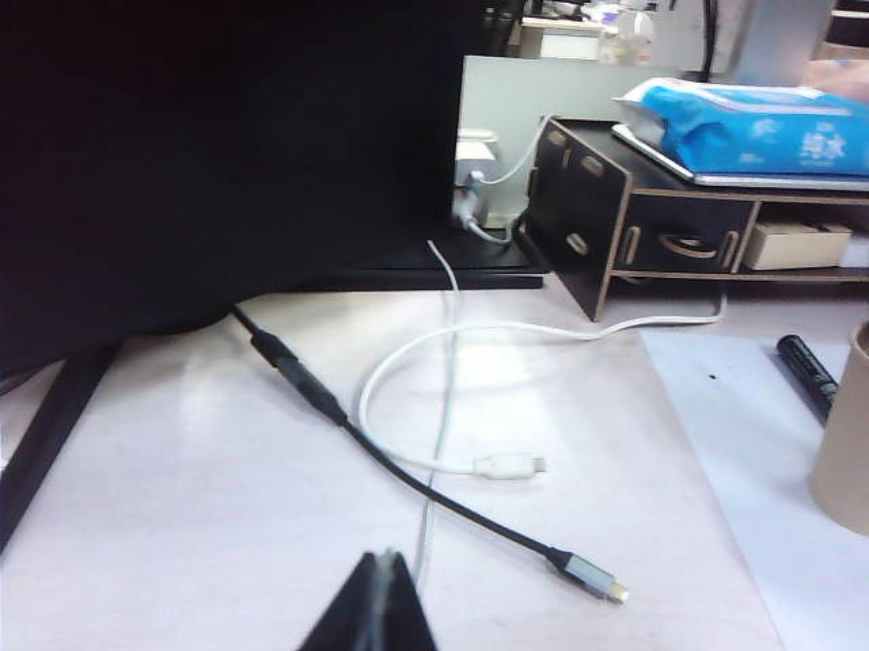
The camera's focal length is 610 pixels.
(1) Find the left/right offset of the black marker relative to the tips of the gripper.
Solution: 10.2 in to the right
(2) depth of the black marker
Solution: 17.2 in
